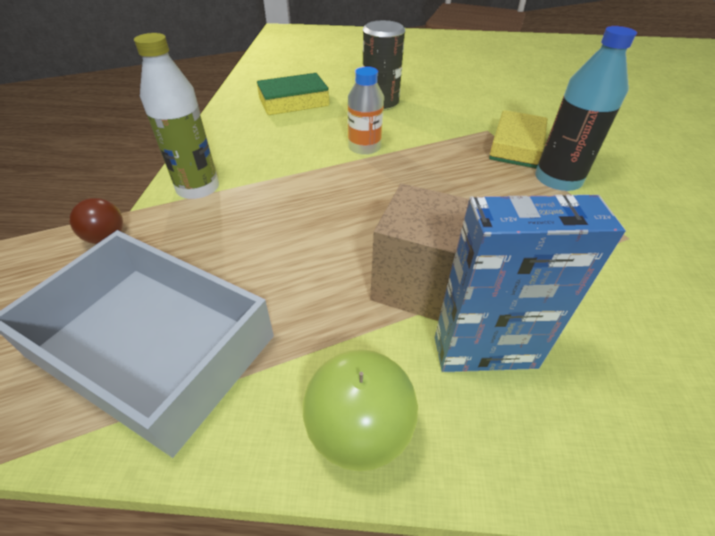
* **closer to viewer the can at (385, 57) vs the bottle at (175, 120):** the bottle
* **the surface at (601, 246) or the ball at (95, 220) farther away:** the ball at (95, 220)
* **distance from camera to the surface at (483, 273):** 273 millimetres
